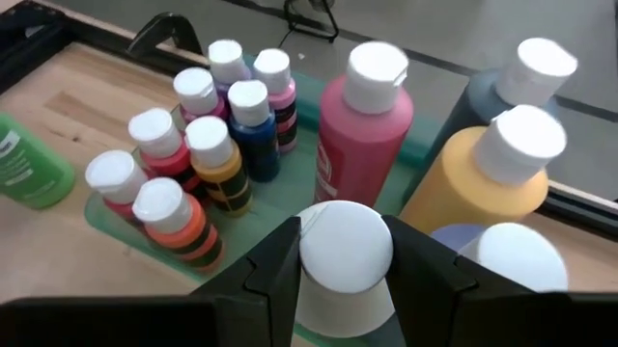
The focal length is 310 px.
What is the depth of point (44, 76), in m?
0.351
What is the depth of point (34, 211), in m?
0.270
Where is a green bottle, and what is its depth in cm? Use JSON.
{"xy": [37, 173], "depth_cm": 24.6}
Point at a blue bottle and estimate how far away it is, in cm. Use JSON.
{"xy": [252, 120], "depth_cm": 21.9}
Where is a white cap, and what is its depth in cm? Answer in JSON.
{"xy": [542, 66], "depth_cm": 14.4}
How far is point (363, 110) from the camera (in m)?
0.153
